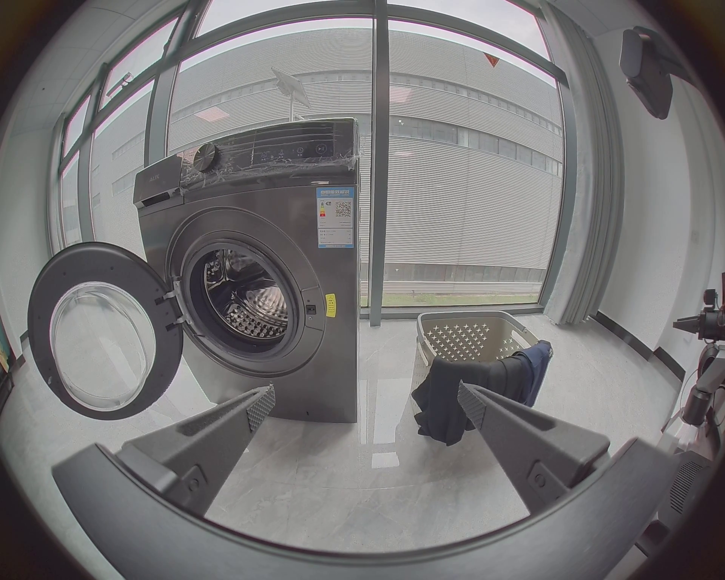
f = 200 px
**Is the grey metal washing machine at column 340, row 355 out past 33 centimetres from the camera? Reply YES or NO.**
YES

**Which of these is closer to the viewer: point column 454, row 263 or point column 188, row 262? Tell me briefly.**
Point column 188, row 262 is the nearer one.

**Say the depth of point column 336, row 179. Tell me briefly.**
Roughly 31.0 centimetres.

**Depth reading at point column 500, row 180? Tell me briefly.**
That's 100.0 centimetres.

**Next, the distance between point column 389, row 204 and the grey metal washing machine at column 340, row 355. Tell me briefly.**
approx 90.7 centimetres

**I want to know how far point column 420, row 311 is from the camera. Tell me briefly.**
Somewhere near 126.2 centimetres.

